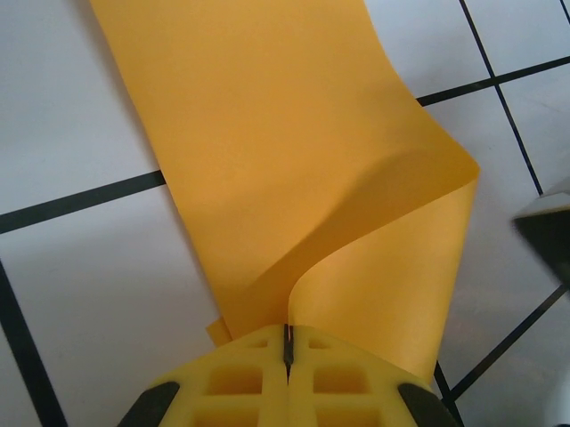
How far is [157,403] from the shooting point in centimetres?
5.8

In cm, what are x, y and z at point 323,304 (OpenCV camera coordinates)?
(1.1, 2.5, 10.0)

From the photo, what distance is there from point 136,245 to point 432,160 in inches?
4.23

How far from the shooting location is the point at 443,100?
0.15 metres

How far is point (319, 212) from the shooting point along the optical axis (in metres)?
0.11

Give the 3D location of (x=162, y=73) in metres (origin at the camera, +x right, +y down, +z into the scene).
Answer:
(-0.033, -0.039, 0.095)

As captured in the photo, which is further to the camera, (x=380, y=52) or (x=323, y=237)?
(x=380, y=52)

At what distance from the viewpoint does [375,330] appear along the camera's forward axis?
0.342 ft

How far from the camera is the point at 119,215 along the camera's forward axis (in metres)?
0.09

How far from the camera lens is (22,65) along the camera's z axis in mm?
81

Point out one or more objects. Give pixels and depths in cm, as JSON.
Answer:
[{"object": "white gridded tabletop", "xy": [70, 293], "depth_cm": 7.8}]

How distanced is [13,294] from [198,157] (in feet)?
0.17

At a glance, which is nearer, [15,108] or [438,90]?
[15,108]

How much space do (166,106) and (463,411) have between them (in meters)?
0.14

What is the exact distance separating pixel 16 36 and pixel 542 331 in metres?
0.21

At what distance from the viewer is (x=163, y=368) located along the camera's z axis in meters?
0.08

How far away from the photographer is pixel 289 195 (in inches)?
4.07

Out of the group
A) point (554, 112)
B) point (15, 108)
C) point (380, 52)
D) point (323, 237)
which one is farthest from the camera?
point (554, 112)
